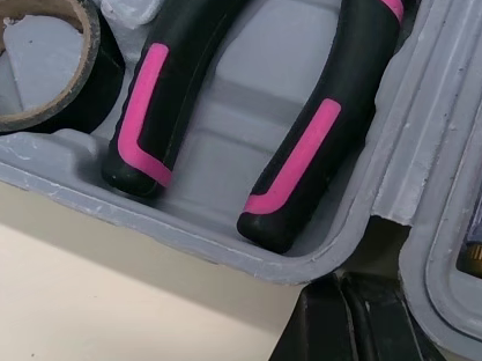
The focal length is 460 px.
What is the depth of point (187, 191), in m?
0.100
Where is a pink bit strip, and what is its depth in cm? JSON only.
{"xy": [266, 204], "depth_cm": 8.7}
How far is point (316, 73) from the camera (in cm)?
10.1
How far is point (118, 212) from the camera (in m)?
0.089
